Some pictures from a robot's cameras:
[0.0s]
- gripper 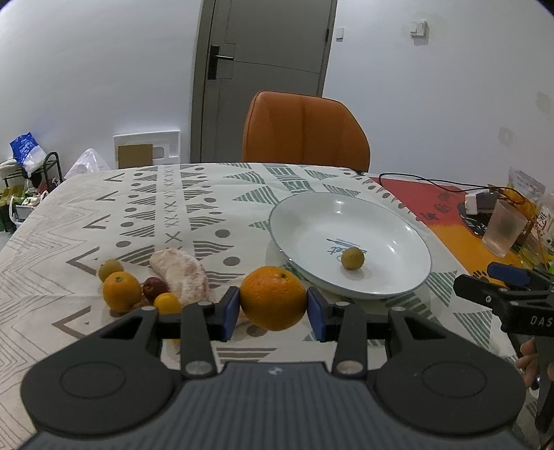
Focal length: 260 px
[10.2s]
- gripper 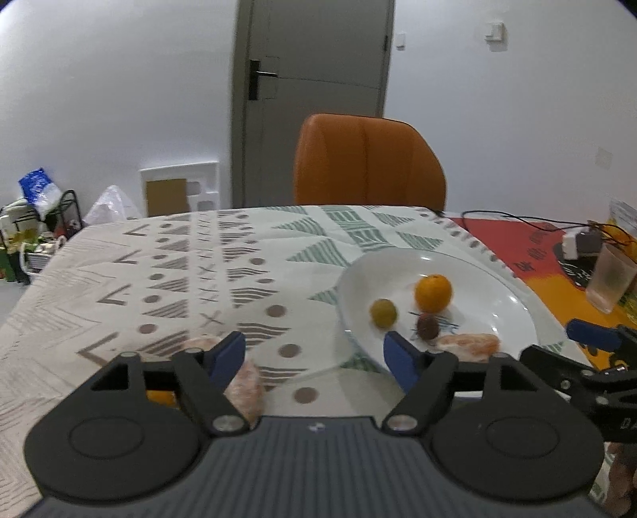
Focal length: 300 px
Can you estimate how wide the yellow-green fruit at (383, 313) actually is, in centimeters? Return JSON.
{"answer_cm": 2.9}
